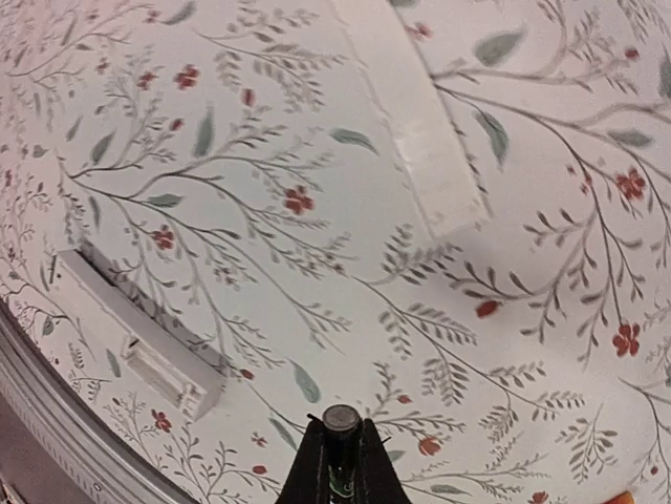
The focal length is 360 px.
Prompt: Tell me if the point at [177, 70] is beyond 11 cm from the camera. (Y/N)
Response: Y

